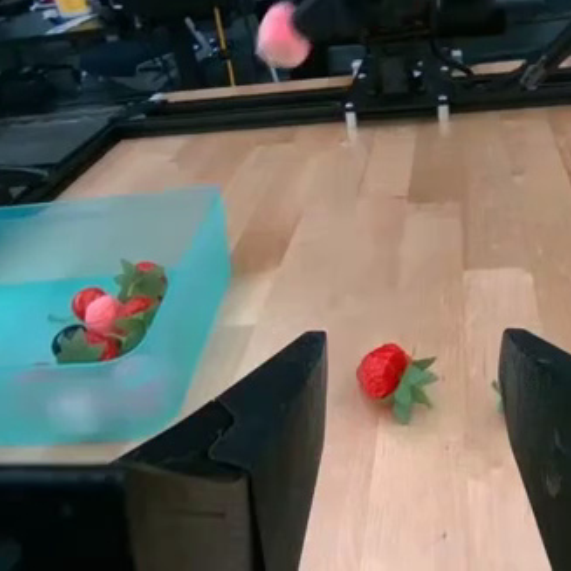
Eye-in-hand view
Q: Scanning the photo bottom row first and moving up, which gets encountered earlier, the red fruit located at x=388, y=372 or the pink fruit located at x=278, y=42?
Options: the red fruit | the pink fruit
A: the red fruit
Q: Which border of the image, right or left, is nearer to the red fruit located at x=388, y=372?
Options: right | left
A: right
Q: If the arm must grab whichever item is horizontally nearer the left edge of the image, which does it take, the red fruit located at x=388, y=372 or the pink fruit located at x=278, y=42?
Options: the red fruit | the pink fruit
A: the pink fruit
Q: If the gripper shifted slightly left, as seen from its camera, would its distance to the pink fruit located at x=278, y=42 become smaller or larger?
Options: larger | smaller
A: smaller
